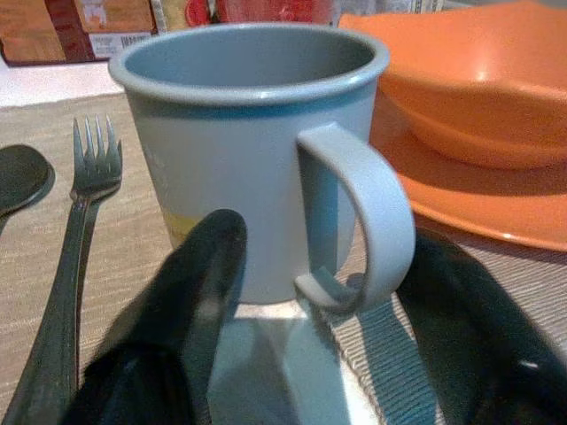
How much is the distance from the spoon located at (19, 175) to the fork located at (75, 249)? 7.8 cm
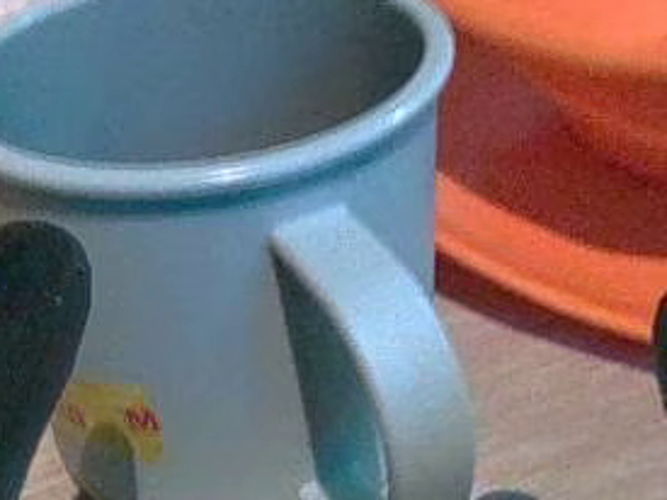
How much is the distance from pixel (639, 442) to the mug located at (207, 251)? 10.3 cm
